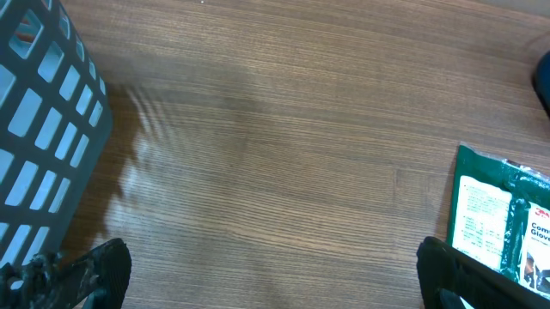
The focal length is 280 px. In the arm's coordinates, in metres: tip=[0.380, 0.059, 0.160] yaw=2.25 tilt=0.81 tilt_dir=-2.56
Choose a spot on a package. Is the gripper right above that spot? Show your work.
Package: pixel (499, 220)
Going straight down, the gripper lands at: (255, 255)
Offset right in the image ≈ 0.258 m
Offset up in the image ≈ 0.037 m
Image right, in the arm's axes = (cos(yaw), sin(yaw)) = (cos(2.25), sin(2.25)) = (-0.628, 0.778)
Image up, in the arm's axes = (-sin(yaw), cos(yaw)) = (-0.778, -0.628)
Move = offset right × image right + offset up × image up = 0.258 × (-0.628, 0.778) + 0.037 × (-0.778, -0.628) = (-0.191, 0.177) m
New position = tip + move = (0.380, 0.059) + (-0.191, 0.177) = (0.189, 0.236) m
Length of the move = √((-0.191)² + 0.177²) = 0.260 m
Lined up (within 0.02 m)? 0.260 ≥ 0.02, so no
